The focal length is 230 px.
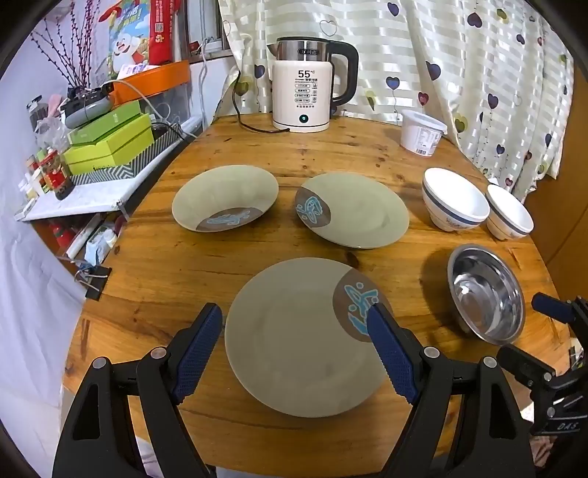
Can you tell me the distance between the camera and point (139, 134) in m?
0.39

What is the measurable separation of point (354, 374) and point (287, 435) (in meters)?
0.07

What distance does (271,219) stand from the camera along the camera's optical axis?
28.5cm

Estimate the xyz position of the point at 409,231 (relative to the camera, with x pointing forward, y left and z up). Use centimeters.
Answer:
(27.4, -15.8, 2.1)

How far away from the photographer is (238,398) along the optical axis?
15.1 cm

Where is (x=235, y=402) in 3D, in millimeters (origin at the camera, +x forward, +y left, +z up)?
(149, 46, -127)

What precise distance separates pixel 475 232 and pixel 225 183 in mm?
405

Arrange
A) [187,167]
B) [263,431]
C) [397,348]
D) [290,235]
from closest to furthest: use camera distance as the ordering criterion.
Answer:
[397,348], [263,431], [290,235], [187,167]

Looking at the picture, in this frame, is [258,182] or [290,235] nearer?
[290,235]

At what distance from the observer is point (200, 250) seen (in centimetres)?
25.1

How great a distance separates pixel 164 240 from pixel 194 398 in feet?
0.65

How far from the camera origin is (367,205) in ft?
0.96

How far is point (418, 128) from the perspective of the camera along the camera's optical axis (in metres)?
0.39

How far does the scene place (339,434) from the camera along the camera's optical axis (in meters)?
0.13

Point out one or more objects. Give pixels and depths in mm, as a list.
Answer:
- kettle (305, 85): 395 mm

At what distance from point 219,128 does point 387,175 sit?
1.451ft

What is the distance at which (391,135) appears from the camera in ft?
1.68

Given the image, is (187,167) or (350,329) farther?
(187,167)
